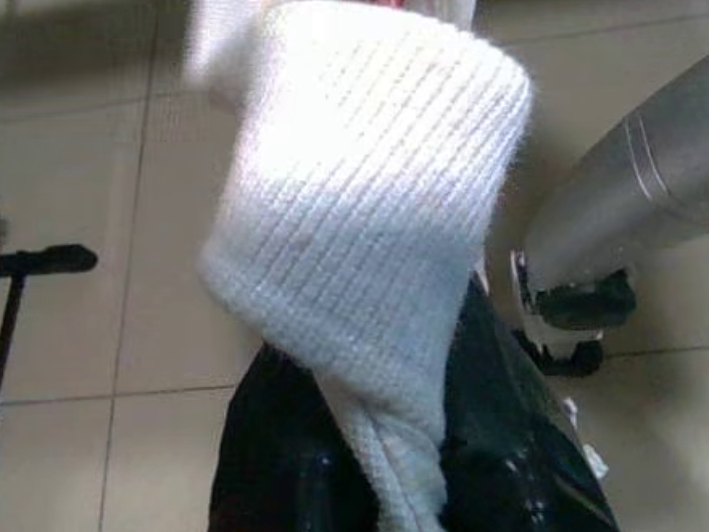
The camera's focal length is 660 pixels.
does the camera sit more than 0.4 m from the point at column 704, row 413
yes
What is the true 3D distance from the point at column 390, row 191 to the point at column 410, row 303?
0.010 m
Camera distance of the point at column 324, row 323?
0.058 m
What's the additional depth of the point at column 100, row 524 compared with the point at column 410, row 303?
0.827 m
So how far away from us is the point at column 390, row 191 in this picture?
0.057 m
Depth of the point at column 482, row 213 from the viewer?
0.062 m
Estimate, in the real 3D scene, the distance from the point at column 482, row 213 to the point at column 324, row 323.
0.018 m
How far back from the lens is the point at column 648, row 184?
0.455 m
